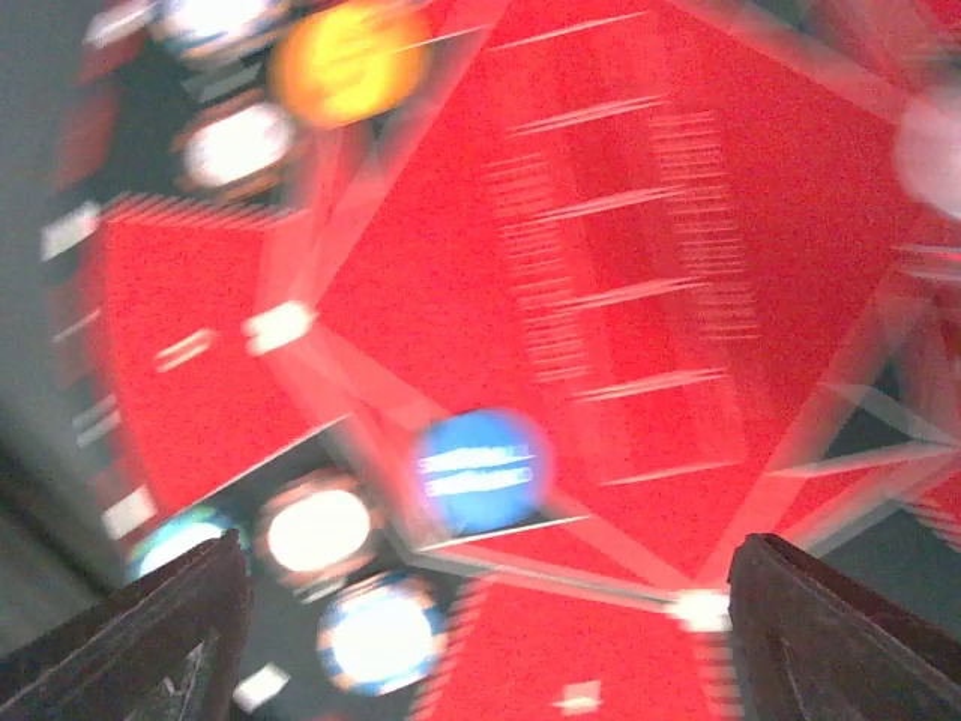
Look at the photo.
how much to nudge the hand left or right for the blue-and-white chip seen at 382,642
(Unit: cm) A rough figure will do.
left by 4

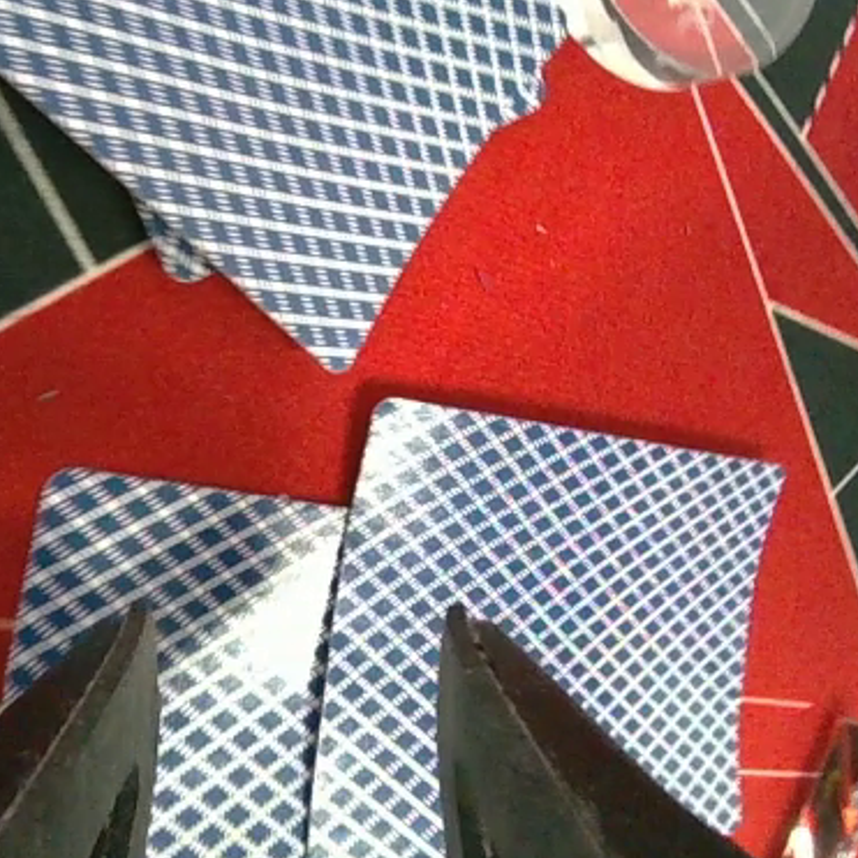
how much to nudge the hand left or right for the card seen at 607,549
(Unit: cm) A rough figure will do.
right by 5

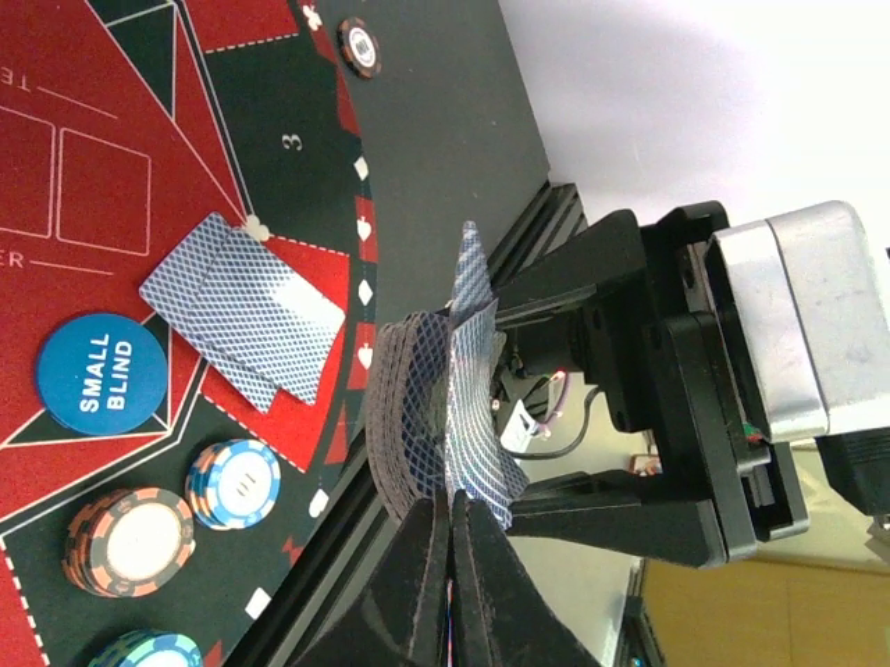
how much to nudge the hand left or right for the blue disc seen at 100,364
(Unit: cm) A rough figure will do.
left by 14

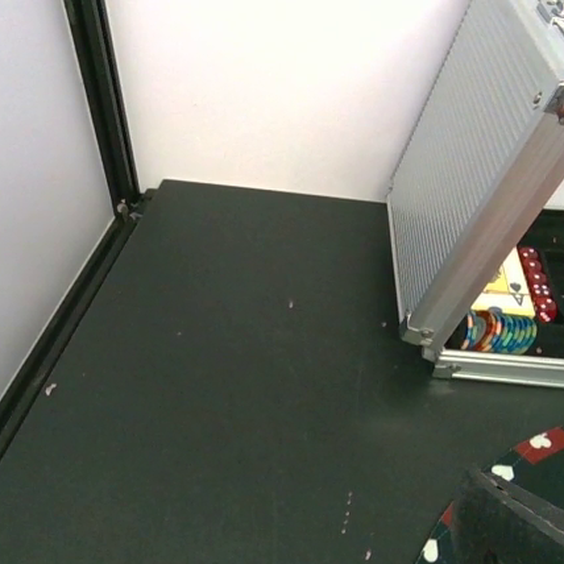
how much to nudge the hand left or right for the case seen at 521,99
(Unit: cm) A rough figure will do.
right by 17

